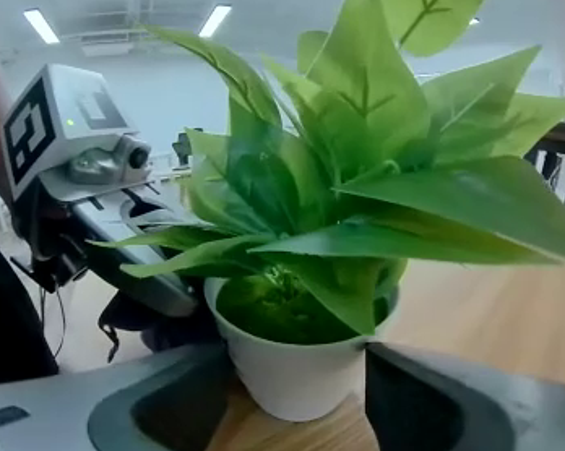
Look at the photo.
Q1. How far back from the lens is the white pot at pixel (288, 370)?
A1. 0.10 m.

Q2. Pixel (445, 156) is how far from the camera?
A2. 0.07 m.

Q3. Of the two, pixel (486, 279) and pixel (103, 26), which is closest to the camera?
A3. Pixel (486, 279).

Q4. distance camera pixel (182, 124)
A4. 4.37 m.

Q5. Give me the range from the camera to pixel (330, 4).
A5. 3.54 m.

